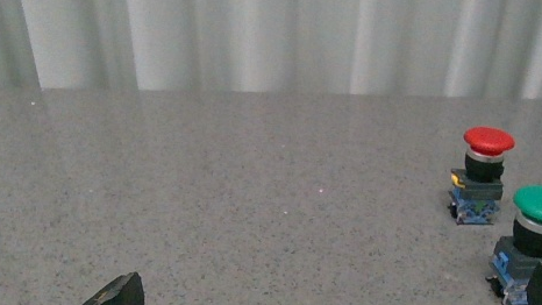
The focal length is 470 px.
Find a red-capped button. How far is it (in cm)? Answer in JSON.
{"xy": [490, 141], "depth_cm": 35.7}
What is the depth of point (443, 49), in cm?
66.4
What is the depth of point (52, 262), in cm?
34.1
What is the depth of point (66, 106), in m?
0.64
